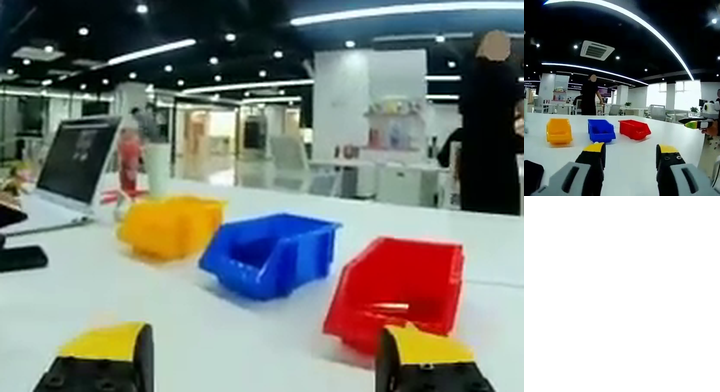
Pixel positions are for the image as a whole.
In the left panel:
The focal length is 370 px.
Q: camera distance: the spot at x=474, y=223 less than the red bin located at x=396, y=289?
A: No
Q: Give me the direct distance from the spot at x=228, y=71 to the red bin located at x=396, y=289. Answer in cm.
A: ~497.7 cm
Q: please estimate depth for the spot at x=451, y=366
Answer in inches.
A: ~3.2 in
